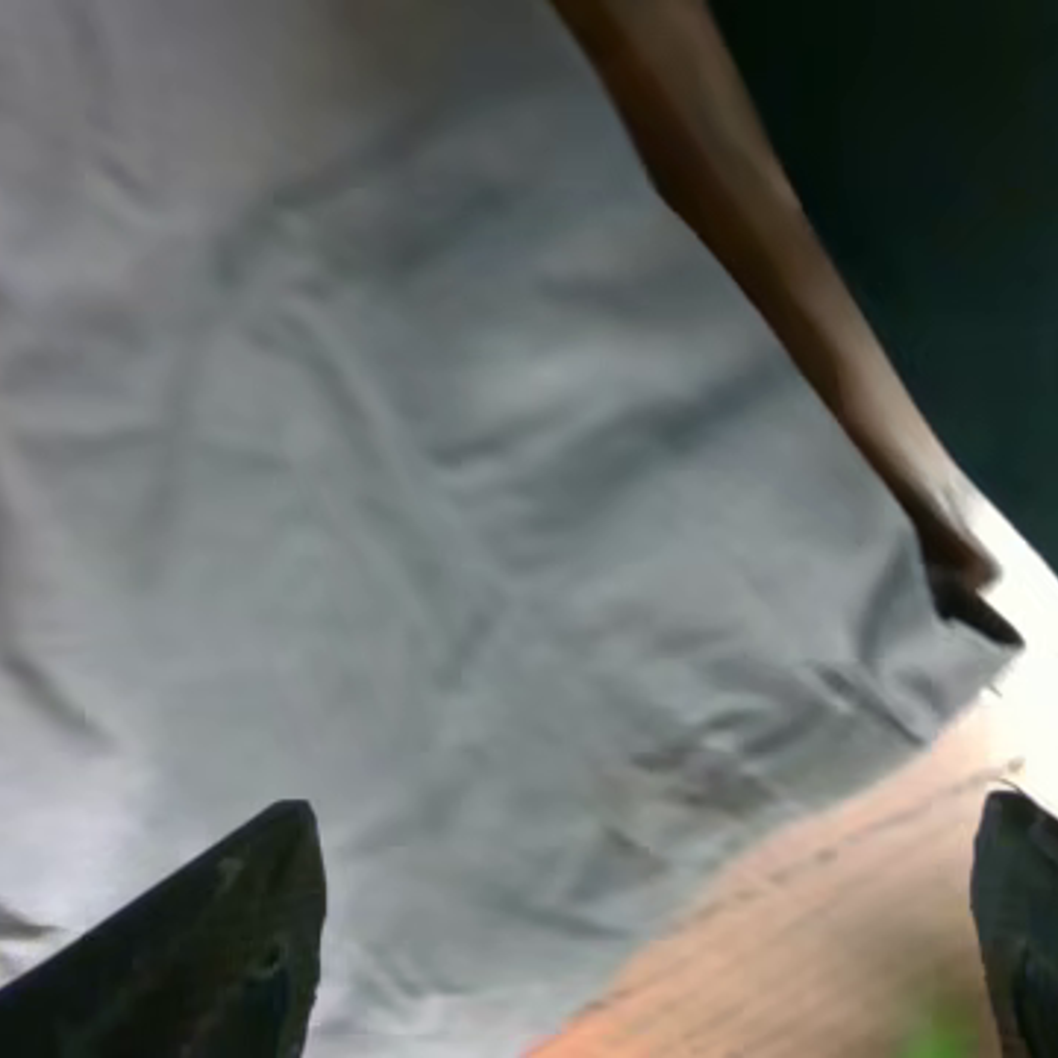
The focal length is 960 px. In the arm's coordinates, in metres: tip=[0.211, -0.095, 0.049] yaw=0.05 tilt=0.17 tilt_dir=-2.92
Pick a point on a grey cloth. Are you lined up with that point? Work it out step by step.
Grey cloth: at (286, 471)
Where the gripper would land: (709, 567)
Offset right in the image ~ -0.071 m
Offset up in the image ~ 0.011 m
Image right, in the arm's axes = (cos(yaw), sin(yaw)) = (cos(0.05), sin(0.05)) = (0.999, 0.050)
Image up, in the arm's axes = (-sin(yaw), cos(yaw)) = (-0.050, 0.999)
Move = offset right * image right + offset up * image up = -0.071 * (0.999, 0.050) + 0.011 * (-0.050, 0.999) = (-0.071, 0.007) m
Target = tip + move = (0.211, -0.095) + (-0.071, 0.007) = (0.140, -0.088) m
Distance to move = sqrt((-0.071)**2 + 0.007**2) = 0.071 m
Lined up (within 0.02 m)? 0.071 >= 0.02, so no
